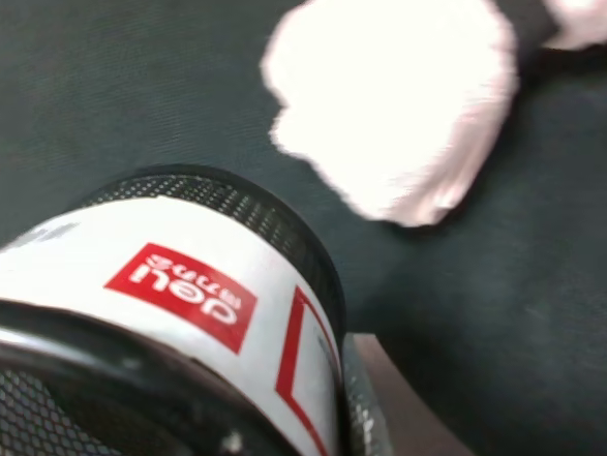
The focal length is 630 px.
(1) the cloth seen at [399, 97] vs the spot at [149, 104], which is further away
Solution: The spot at [149, 104].
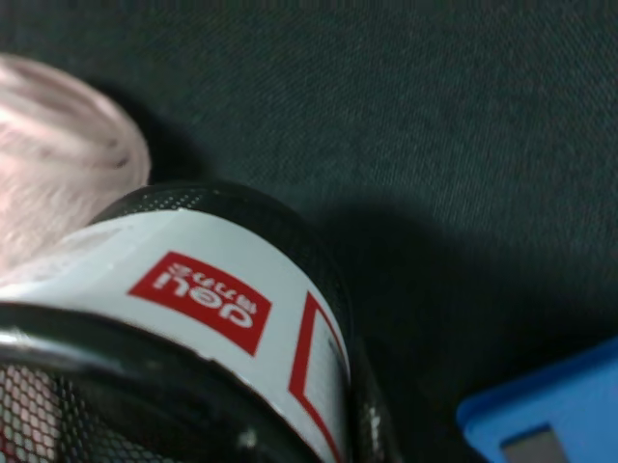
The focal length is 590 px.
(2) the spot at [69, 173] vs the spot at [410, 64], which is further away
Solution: The spot at [410, 64].
